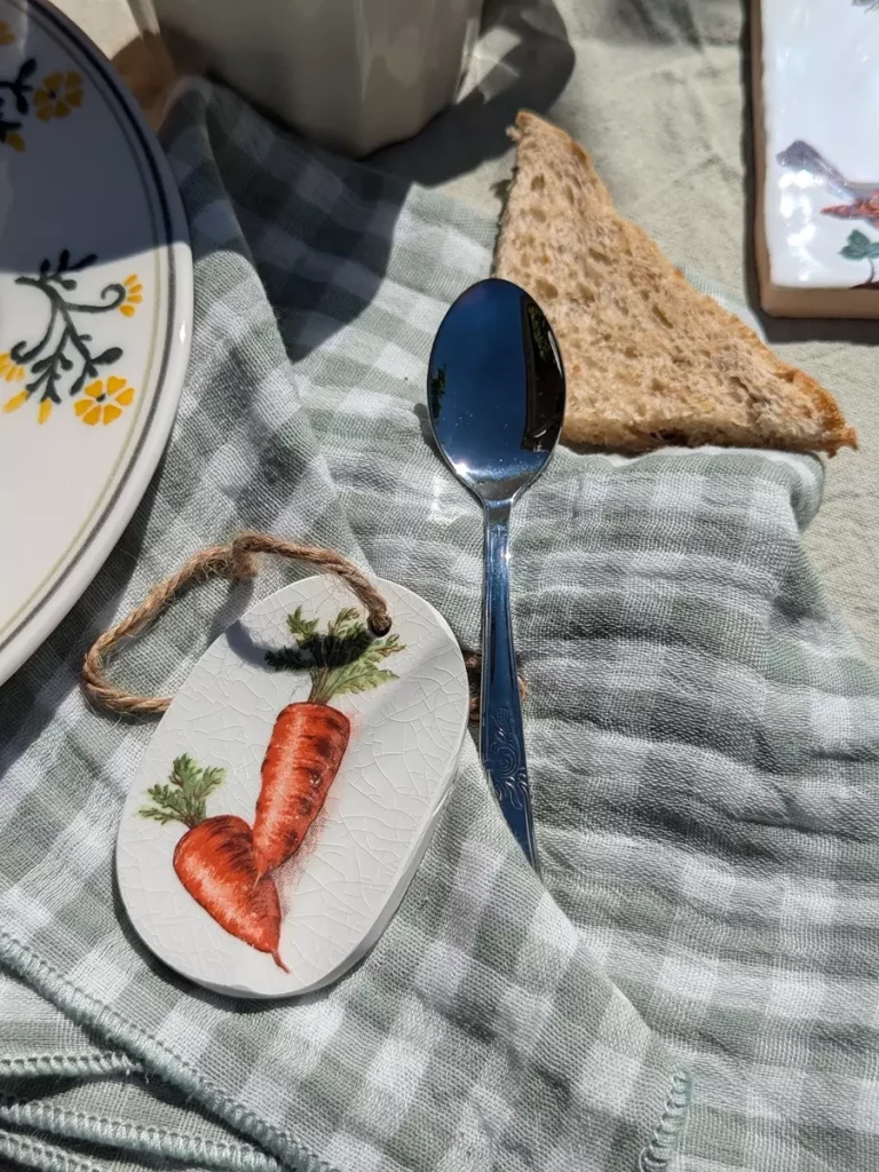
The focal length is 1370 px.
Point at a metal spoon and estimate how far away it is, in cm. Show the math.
Position in the image: (498, 466)
Opposite edges: (493, 278), (536, 864)
Size in the image = √((536 − 493)² + (864 − 278)²) = 588 px
Actual size ≈ 14.0 cm
Distance from the camera = focal length × actual size / size in the image = 1370 × 14.0 / 588 = 32.6 cm
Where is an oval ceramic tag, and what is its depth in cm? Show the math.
Position in the image: (292, 790)
Opposite edges: (193, 980), (401, 586)
Size in the image = √((401 − 193)² + (980 − 586)²) = 446 px
Actual size ≈ 9.0 cm
Distance from the camera = focal length × actual size / size in the image = 1370 × 9.0 / 446 = 27.6 cm
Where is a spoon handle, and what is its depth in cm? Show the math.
Position in the image: (504, 687)
Opposite edges: (490, 504), (536, 866)
Size in the image = √((536 − 490)² + (866 − 504)²) = 365 px
Actual size ≈ 7.9 cm
Distance from the camera = focal length × actual size / size in the image = 1370 × 7.9 / 365 = 29.7 cm
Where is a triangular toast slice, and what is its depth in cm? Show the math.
Position in the image: (642, 323)
Opposite edges: (513, 133), (832, 452)
Size in the image = √((832 − 513)² + (452 − 133)²) = 451 px
Actual size ≈ 11.5 cm
Distance from the camera = focal length × actual size / size in the image = 1370 × 11.5 / 451 = 34.9 cm
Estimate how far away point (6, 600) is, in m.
0.280
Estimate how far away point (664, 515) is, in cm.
31.6
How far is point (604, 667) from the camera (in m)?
0.306
